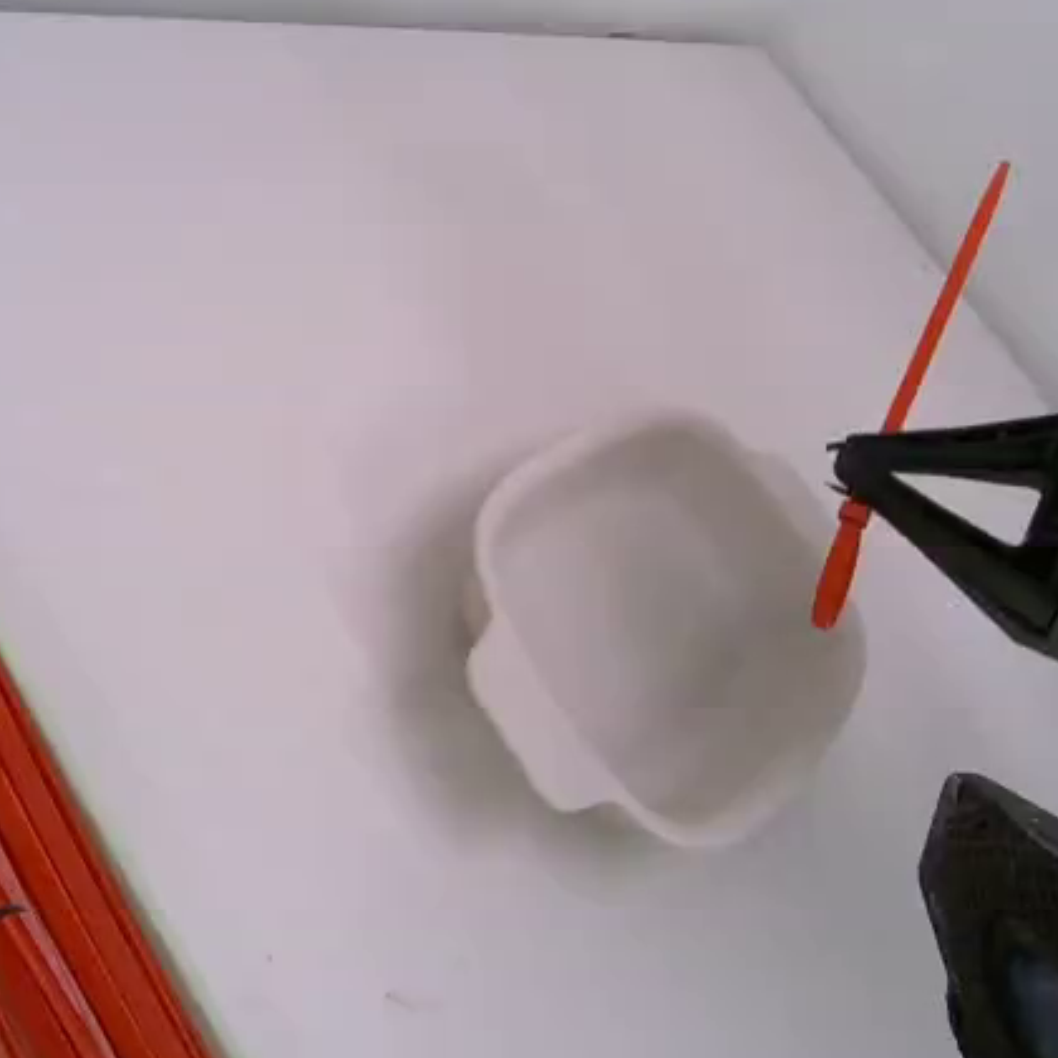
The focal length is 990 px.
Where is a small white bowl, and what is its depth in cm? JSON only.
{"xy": [651, 620], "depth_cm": 40.8}
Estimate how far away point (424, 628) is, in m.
0.345
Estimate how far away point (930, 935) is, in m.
0.409
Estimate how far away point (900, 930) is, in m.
0.399
